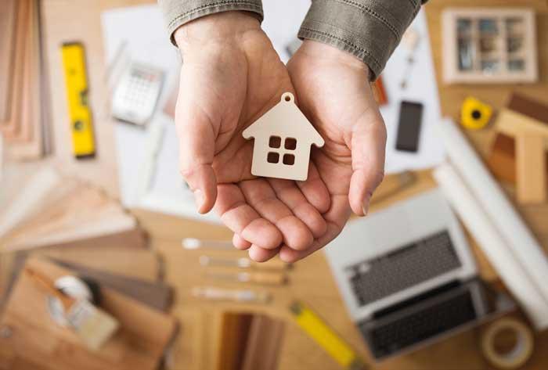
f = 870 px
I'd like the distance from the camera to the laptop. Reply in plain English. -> Relative to the camera, the laptop sits at a depth of 1.80 metres.
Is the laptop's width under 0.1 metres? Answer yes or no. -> No
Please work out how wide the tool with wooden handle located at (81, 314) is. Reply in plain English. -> The tool with wooden handle located at (81, 314) is approximately 0.06 metres in width.
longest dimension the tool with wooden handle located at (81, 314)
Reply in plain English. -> Physically, the tool with wooden handle located at (81, 314) is about 0.22 metres in length.
